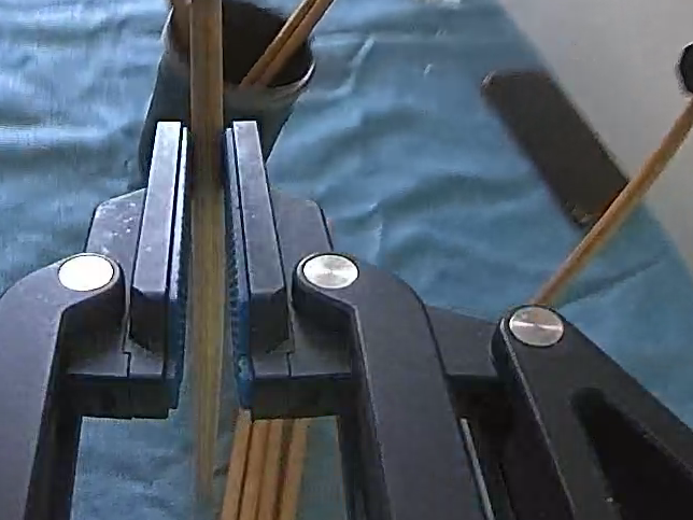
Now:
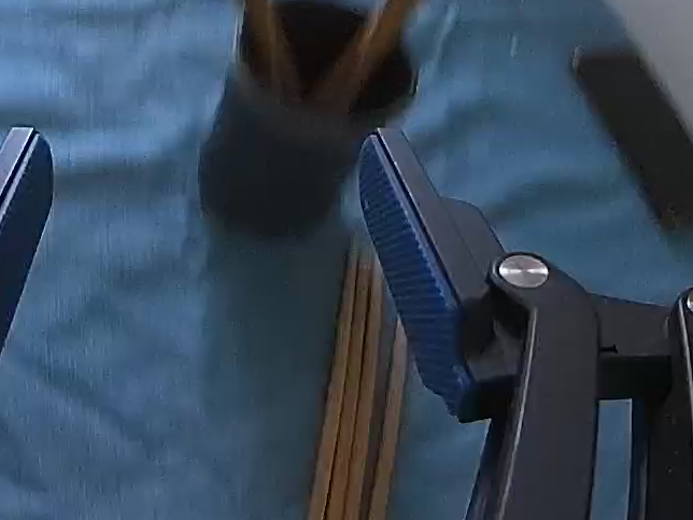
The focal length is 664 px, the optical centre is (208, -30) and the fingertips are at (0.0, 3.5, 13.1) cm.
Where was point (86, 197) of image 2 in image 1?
[42, 171]
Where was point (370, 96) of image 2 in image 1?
[281, 77]
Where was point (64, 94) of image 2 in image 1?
[26, 92]
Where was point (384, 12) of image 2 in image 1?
[300, 16]
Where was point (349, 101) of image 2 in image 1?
[264, 83]
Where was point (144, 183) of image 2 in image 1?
[93, 163]
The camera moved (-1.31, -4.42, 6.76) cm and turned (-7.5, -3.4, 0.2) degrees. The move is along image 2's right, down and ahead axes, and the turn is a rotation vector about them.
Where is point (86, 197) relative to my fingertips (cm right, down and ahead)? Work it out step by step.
Match in image 1: (42, 171)
Lens distortion: large, but it has little effect on this depth
With the camera's turn undone = (42, 171) rotated by (7.5, 3.4, -0.2) degrees = (88, 78)
Disparity in y = 78 − 197 = -119 px
Pixels from centre = 78 − (-30) = 108 px
Depth = (focal length × move down − pixels from centre × move ahead) ÷ disparity = (664 × (-4.42) − 108 × 6.76) ÷ (-119) = (-2934.88 − 730.08) ÷ (-119) = -3664.96 ÷ (-119) = 30.8 cm
Right of the camera ≈ -6.0 cm
Down from the camera ≈ 11.1 cm
Offset = (right, down, depth) − fingertips = (-6.0, 11.1, 30.8) − (0.0, 3.5, 13.1) = (-6.0, 7.6, 17.7) cm
Between the fingers? no
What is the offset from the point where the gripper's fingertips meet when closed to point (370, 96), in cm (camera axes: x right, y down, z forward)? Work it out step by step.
Match in image 1: (281, 77)
Lens distortion: small
With the camera's turn undone = (281, 77) rotated by (7.5, 3.4, -0.2) degrees = (320, -11)
Disparity in y = -11 − 96 = -107 px
Pixels from centre = -11 − (-30) = 19 px
Depth = (focal length × move down − pixels from centre × move ahead) ÷ disparity = (664 × (-4.42) − 19 × 6.76) ÷ (-107) = (-2934.88 − 128.44) ÷ (-107) = -3063.32 ÷ (-107) = 28.6 cm
Right of the camera ≈ 7.2 cm
Down from the camera ≈ 5.6 cm
Offset = (right, down, depth) − fingertips = (7.2, 5.6, 28.6) − (0.0, 3.5, 13.1) = (7.2, 2.1, 15.5) cm
Between the fingers? no
